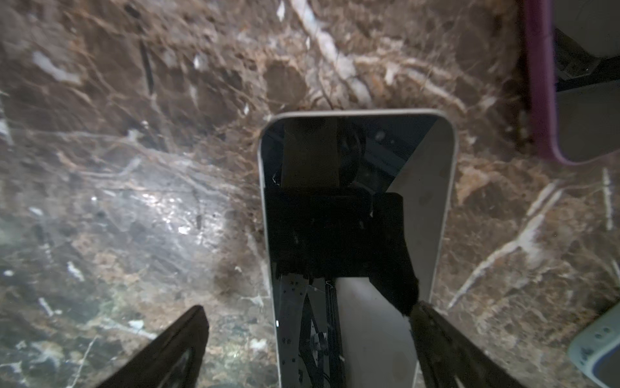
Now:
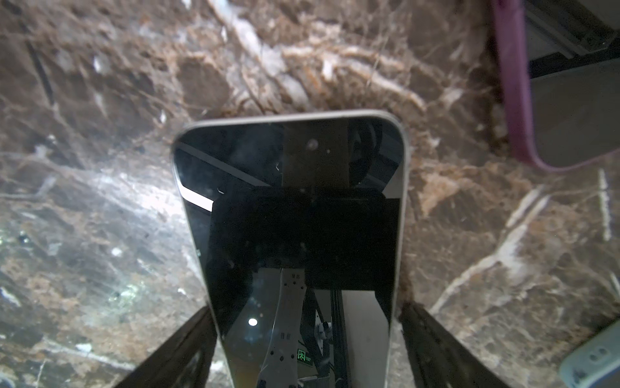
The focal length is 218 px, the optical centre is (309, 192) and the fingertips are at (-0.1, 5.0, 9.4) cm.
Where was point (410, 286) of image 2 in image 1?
[442, 268]
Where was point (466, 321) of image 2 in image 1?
[489, 302]
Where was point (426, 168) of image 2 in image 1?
[463, 162]
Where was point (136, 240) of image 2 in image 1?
[204, 219]
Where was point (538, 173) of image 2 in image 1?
[554, 169]
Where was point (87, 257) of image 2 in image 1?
[156, 234]
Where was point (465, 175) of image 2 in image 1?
[495, 169]
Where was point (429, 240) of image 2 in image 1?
[462, 225]
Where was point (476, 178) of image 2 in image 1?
[504, 172]
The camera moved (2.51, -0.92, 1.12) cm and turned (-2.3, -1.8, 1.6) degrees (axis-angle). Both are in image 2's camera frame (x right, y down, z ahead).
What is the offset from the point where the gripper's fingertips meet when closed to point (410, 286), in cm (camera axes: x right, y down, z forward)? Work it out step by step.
Same point in image 1: (442, 268)
Lens distortion: small
Without the rotation = (442, 268) rotated by (2.3, 1.8, -1.6) degrees = (452, 256)
Disparity in x = 452 - 410 = 42 px
Pixels from centre = 452 - 309 = 143 px
Depth = (focal length * move right - pixels from centre * move ahead) / disparity = (218 * 2.51 - 143 * 1.12) / 42 = (547.18 - 160.16) / 42 = 387.02 / 42 = 9.2 cm
Right of the camera: about 4.3 cm
Down from the camera: about 3.7 cm
From the fingertips = (right, down, depth) - fingertips = (4.3, 3.7, 9.2) - (-0.1, 5.0, 9.4) = (4.4, -1.3, -0.2) cm
Would closing now pinch that exact spot? maybe
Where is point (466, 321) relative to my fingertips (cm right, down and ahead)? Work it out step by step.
Same point in image 1: (489, 302)
Lens distortion: small
Without the rotation = (489, 302) rotated by (2.3, 1.8, -1.6) degrees = (500, 289)
Disparity in x = 500 - 466 = 34 px
Pixels from centre = 500 - 309 = 191 px
Depth = (focal length * move right - pixels from centre * move ahead) / disparity = (218 * 2.51 - 191 * 1.12) / 34 = (547.18 - 213.92) / 34 = 333.26 / 34 = 9.8 cm
Right of the camera: about 7.1 cm
Down from the camera: about 5.4 cm
From the fingertips = (right, down, depth) - fingertips = (7.1, 5.4, 9.8) - (-0.1, 5.0, 9.4) = (7.2, 0.4, 0.4) cm
Would closing now pinch that exact spot? no
